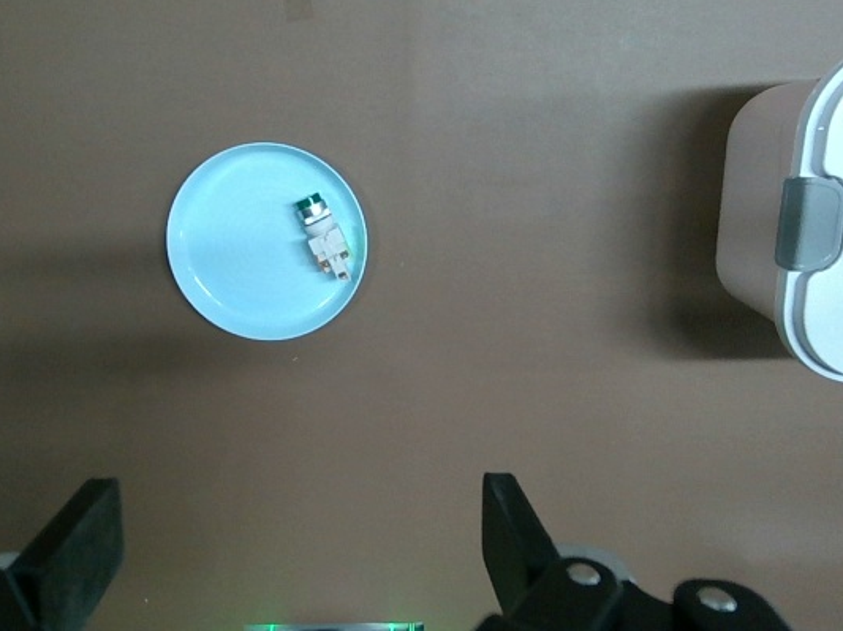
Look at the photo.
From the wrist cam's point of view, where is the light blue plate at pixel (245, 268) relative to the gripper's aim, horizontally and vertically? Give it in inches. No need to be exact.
Left 3 inches, then up 1 inch.
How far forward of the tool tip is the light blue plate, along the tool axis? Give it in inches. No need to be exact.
16 inches.
